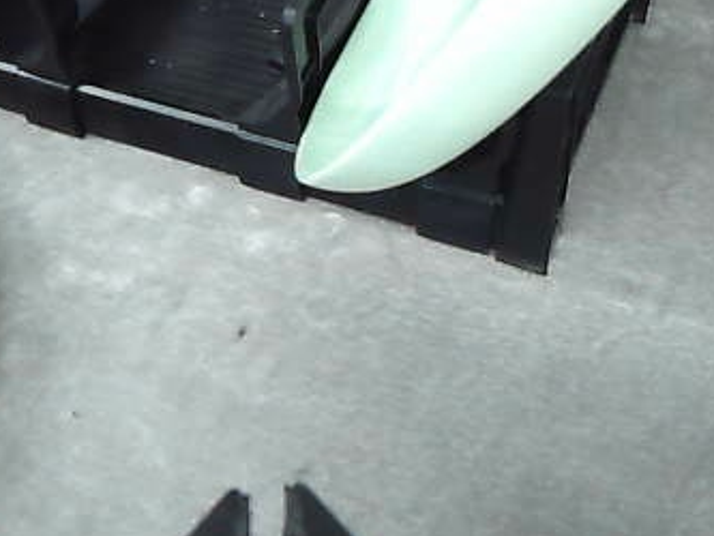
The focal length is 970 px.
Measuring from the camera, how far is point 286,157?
0.301 meters

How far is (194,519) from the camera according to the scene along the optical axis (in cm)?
26.4

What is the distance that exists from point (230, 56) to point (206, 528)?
0.840 ft

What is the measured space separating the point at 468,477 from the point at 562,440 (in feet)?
0.090

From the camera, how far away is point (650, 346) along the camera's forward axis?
279 millimetres

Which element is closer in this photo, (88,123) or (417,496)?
(417,496)

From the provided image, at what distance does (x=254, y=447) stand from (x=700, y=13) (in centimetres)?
20.9

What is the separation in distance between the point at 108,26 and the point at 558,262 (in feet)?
0.584

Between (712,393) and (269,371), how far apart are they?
12.2cm

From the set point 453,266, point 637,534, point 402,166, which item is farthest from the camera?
point 453,266

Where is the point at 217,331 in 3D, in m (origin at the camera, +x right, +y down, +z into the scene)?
(-0.043, 0.019, 0.294)

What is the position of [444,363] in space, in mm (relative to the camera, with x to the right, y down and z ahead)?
(25, 28, 282)

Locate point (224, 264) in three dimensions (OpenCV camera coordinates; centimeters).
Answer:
(-4.2, -0.1, 30.6)

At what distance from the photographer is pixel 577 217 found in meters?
0.303

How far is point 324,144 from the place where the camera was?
0.239 meters

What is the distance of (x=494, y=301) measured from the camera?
291mm

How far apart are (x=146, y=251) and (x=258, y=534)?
102mm

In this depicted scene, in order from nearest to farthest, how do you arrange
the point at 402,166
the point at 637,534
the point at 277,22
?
the point at 402,166 → the point at 637,534 → the point at 277,22

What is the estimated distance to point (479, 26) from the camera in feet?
0.585

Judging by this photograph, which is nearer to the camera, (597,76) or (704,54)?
(597,76)

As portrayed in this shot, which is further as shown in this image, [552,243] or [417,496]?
[552,243]

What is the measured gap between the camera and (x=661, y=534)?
0.828 ft

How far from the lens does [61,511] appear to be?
0.881 feet
